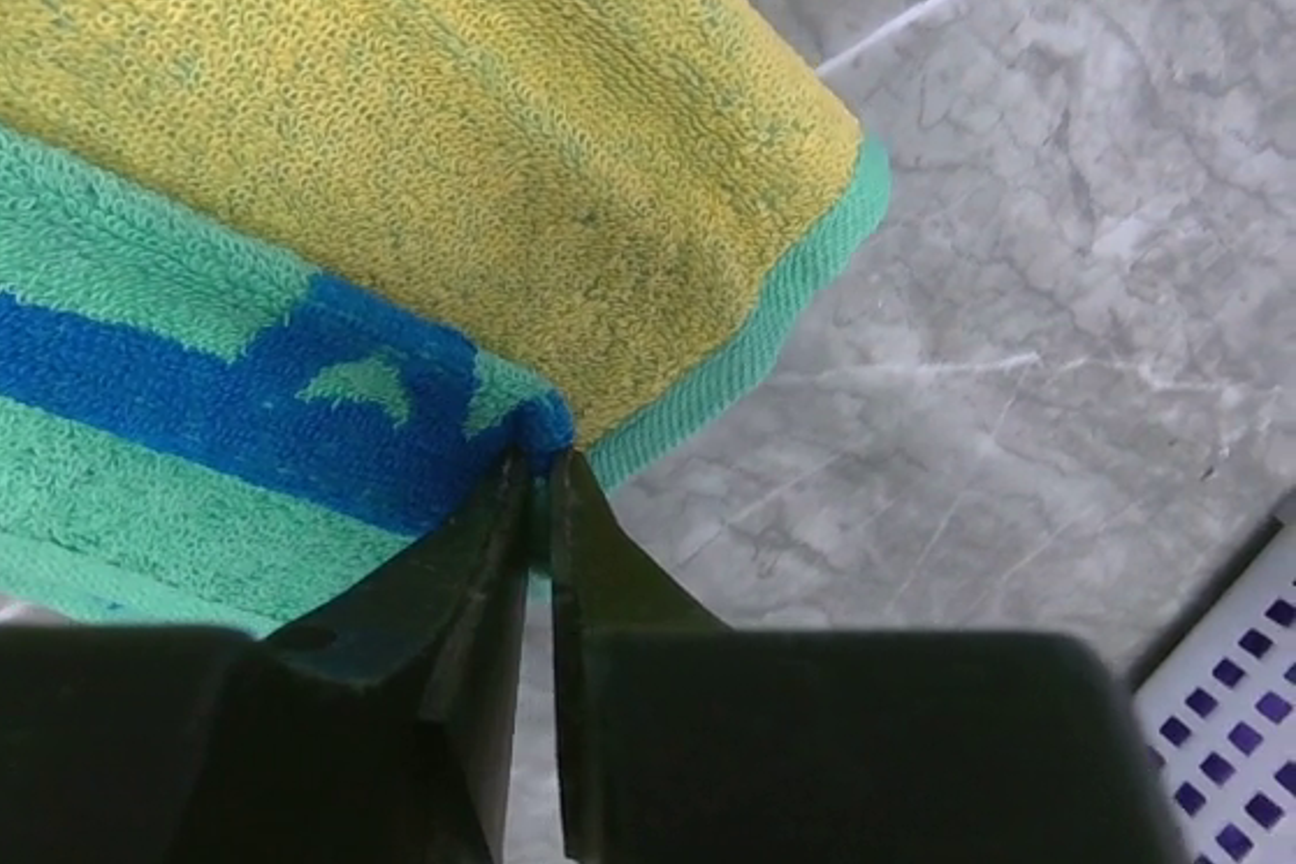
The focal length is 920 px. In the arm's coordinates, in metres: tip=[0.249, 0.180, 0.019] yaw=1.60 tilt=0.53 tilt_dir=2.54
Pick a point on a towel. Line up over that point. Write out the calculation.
Towel: pixel (98, 404)
Spot straight below the gripper: (539, 471)
Gap right in the picture ~ -0.061 m
Gap up in the picture ~ 0.023 m
Picture right, in the arm's axes = (cos(yaw), sin(yaw)) = (cos(1.60), sin(1.60)) = (-0.029, 1.000)
Picture up, in the arm's axes = (-sin(yaw), cos(yaw)) = (-1.000, -0.029)
Move = gap right * picture right + gap up * picture up = -0.061 * (-0.029, 1.000) + 0.023 * (-1.000, -0.029) = (-0.021, -0.062) m
New position = tip + move = (0.249, 0.180) + (-0.021, -0.062) = (0.228, 0.118) m
Length of the move = sqrt((-0.021)**2 + (-0.062)**2) = 0.065 m
Lined up already (within 0.02 m)? 0.065 >= 0.02, so no
